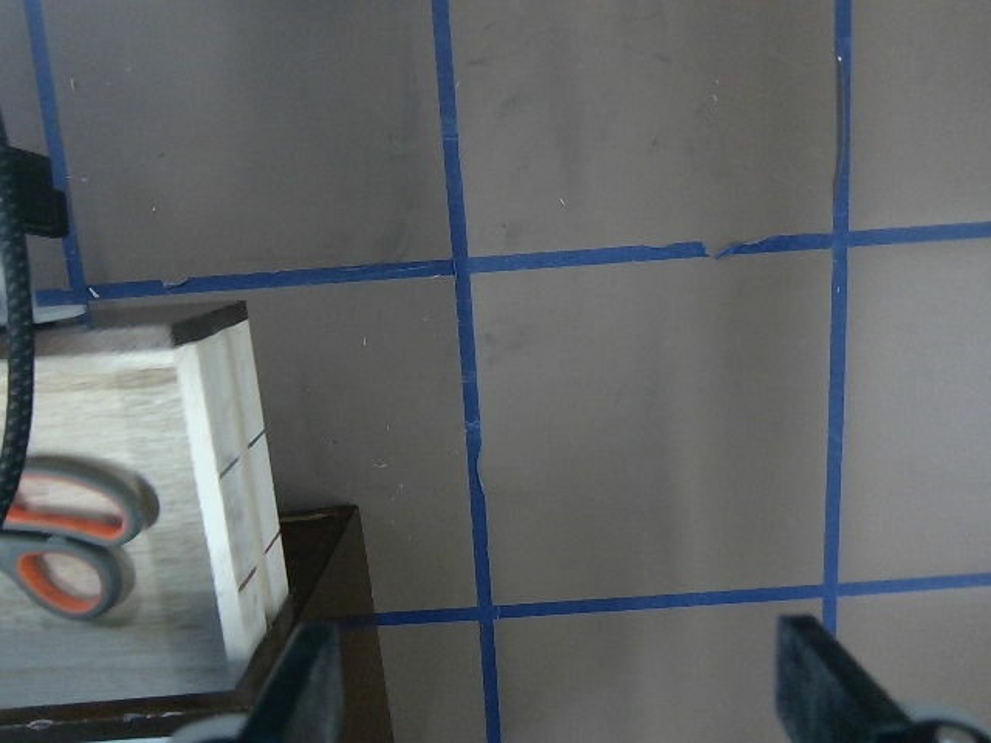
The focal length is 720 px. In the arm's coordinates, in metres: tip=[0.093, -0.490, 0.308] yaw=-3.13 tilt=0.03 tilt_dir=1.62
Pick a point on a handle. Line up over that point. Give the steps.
Handle: pixel (73, 579)
Spot straight below the gripper: (520, 398)
Error right in the image ≈ -0.220 m
Error up in the image ≈ -0.061 m
Image right, in the arm's axes = (cos(yaw), sin(yaw)) = (cos(-3.13), sin(-3.13)) = (-1.000, -0.012)
Image up, in the arm's axes = (-sin(yaw), cos(yaw)) = (0.012, -1.000)
Move = error right × image right + error up × image up = -0.220 × (-1.000, -0.012) + (-0.061) × (0.012, -1.000) = (0.219, 0.064) m
New position = tip + move = (0.093, -0.490) + (0.219, 0.064) = (0.312, -0.426) m
Length of the move = √(0.219² + 0.064²) = 0.228 m
Already lined up (within 0.02 m)? 0.228 ≥ 0.02, so no
